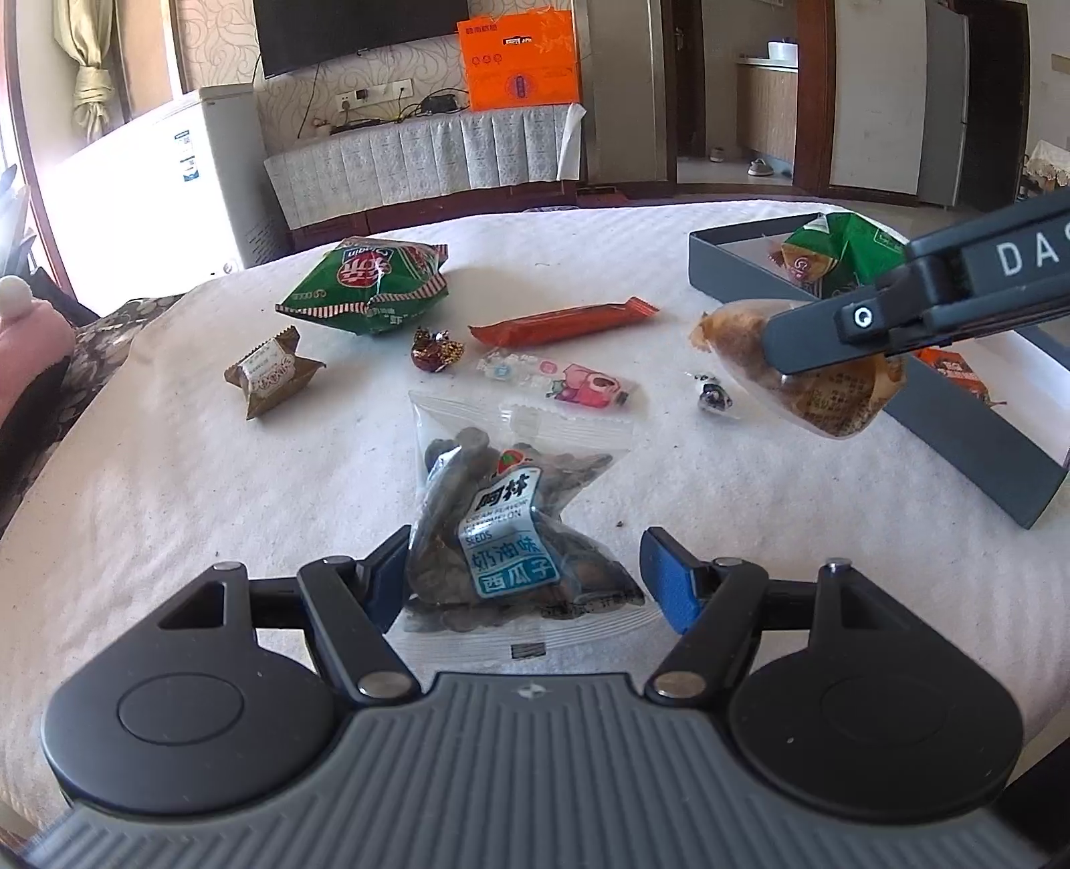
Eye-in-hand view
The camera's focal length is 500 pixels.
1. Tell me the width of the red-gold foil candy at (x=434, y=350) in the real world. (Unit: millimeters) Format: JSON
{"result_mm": 32}
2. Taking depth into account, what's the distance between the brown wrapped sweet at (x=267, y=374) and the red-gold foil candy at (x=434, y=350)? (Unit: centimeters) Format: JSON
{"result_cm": 11.1}
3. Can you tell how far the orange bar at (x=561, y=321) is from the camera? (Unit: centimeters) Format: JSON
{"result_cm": 30.9}
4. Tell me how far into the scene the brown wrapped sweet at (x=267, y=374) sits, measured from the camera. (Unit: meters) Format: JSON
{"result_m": 0.280}
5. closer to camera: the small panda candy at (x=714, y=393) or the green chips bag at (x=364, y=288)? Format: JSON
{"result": "small panda candy"}
